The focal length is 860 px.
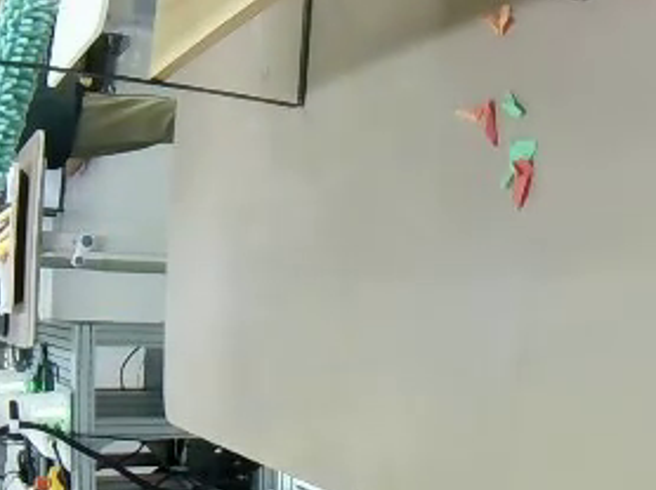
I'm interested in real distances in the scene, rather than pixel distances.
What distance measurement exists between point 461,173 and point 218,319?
1.602 feet

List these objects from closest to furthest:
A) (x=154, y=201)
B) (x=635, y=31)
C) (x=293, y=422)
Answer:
(x=635, y=31), (x=293, y=422), (x=154, y=201)

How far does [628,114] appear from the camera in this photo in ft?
1.568

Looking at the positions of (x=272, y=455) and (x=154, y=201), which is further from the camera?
(x=154, y=201)

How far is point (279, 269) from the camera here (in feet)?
2.926

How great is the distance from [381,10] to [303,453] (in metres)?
0.422

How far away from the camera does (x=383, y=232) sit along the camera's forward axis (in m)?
0.717

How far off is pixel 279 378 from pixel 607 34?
1.657 feet

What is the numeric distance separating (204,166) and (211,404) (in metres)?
0.311

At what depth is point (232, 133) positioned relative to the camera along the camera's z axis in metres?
1.051

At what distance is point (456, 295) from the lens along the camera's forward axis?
61.5 centimetres

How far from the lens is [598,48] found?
50.7 centimetres

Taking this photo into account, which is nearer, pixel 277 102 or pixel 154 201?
pixel 277 102

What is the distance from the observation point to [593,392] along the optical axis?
1.582ft

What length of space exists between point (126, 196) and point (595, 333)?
9.867 ft

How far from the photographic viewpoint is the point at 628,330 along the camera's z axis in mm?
463

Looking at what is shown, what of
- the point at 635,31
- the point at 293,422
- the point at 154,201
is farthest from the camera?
the point at 154,201

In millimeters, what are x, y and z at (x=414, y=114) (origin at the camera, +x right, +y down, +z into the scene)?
(68, -107, 693)

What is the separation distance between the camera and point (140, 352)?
305.8 cm

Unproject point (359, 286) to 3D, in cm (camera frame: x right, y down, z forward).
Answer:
(2.7, 3.6, 74.6)

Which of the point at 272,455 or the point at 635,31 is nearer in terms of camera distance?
the point at 635,31

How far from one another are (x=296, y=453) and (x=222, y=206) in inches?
13.83

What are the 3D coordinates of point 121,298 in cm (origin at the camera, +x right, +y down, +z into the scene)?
(-82.5, 20.1, 335.4)
